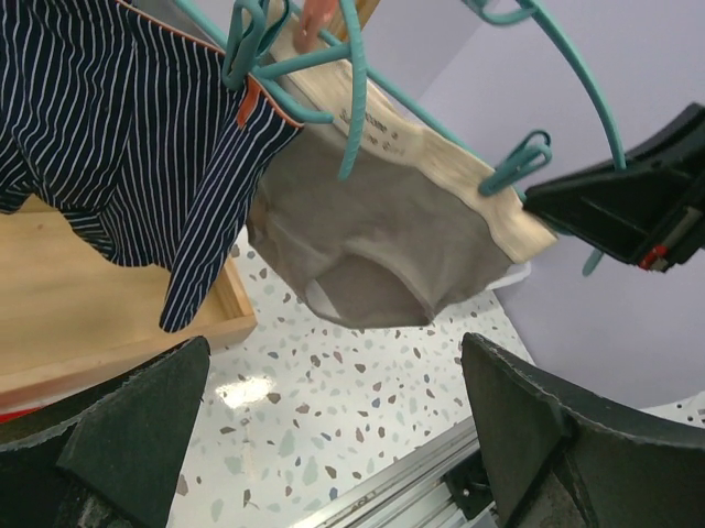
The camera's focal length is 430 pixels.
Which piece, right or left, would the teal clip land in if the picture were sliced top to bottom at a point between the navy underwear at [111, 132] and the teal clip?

Right

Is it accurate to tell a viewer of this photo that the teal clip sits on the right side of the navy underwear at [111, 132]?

Yes

